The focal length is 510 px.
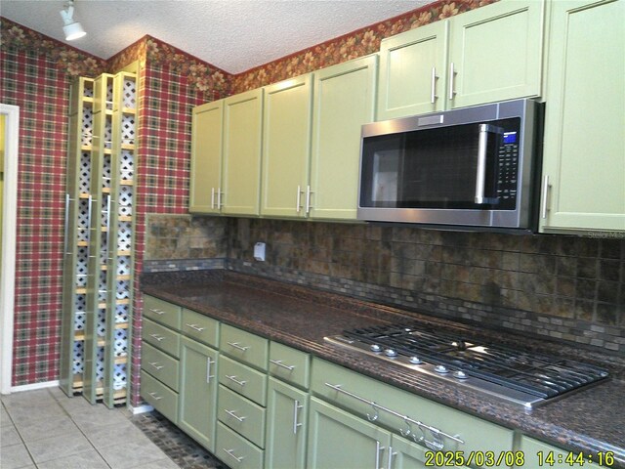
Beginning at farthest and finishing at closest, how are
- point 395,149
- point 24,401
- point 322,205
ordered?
point 24,401 → point 322,205 → point 395,149

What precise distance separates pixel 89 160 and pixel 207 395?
1.84 metres

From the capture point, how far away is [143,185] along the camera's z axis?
3.25 m

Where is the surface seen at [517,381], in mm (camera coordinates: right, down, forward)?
(598, 429, 1488)

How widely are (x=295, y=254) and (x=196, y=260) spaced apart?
832mm

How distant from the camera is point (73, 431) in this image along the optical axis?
2990mm

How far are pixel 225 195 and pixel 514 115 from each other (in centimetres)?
193

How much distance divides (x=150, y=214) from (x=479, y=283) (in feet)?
6.89

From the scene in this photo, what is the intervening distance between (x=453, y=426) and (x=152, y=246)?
7.76ft

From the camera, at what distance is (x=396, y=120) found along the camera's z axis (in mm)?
1977

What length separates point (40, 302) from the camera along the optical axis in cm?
360

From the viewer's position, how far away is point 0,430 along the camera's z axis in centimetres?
297

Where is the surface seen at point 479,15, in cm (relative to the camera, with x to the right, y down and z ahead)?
(58, -76, 176)

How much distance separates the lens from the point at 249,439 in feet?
7.57

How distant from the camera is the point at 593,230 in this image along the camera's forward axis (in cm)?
147

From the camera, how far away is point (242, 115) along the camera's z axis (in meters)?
2.97

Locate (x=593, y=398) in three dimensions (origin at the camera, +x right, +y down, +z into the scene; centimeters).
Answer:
(79, 46, 144)

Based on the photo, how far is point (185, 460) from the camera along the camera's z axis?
8.82 ft

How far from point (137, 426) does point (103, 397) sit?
0.48 m

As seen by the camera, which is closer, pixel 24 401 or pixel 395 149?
pixel 395 149

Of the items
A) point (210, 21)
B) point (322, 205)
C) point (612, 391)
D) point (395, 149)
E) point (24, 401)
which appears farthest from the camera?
point (24, 401)

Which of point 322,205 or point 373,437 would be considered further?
point 322,205

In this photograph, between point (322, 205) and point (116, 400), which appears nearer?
point (322, 205)
